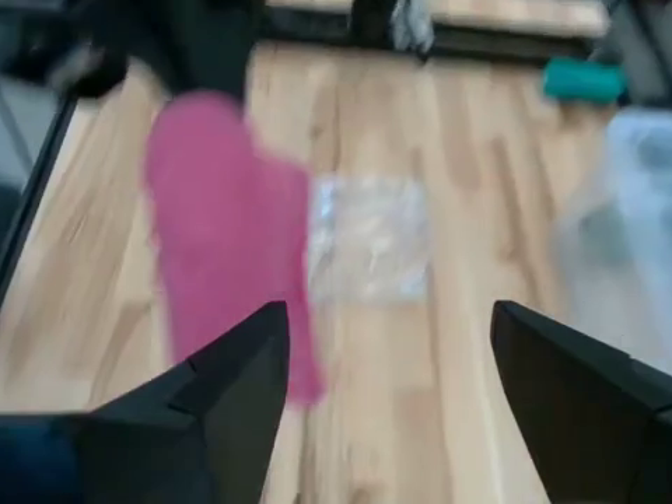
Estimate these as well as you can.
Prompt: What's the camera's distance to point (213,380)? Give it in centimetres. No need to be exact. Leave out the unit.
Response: 7

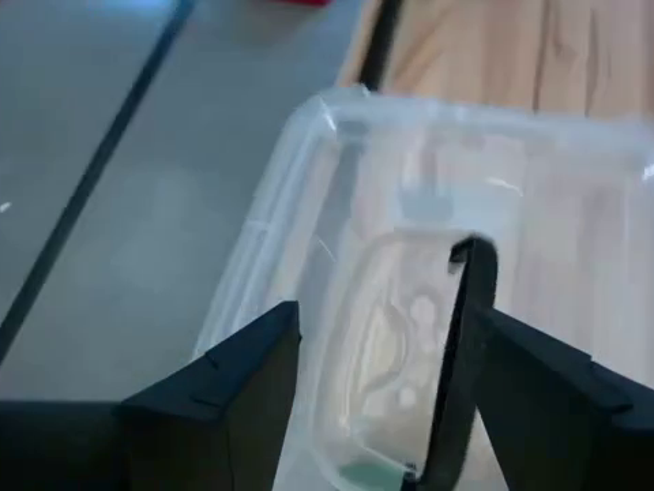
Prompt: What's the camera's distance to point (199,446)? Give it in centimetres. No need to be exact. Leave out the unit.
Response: 5

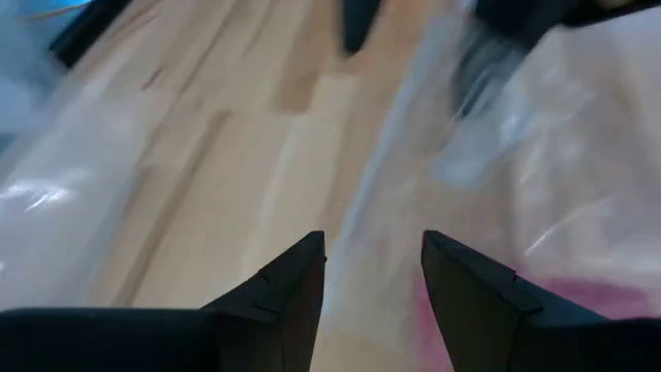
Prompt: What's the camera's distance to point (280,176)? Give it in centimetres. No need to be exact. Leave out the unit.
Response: 27

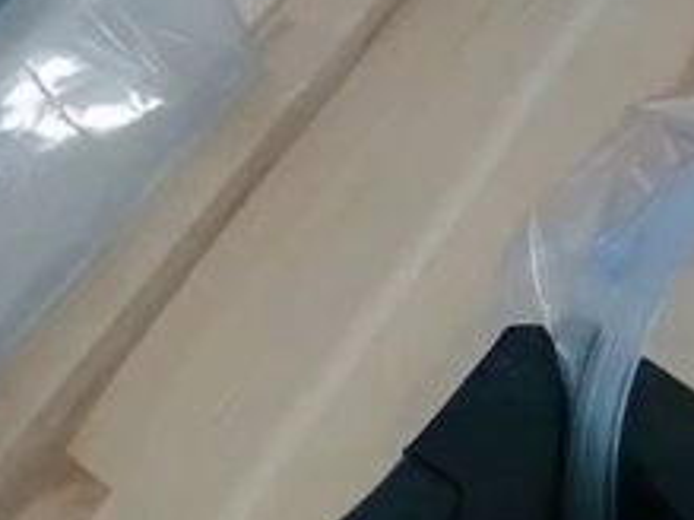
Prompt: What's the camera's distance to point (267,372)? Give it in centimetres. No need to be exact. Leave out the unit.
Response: 32

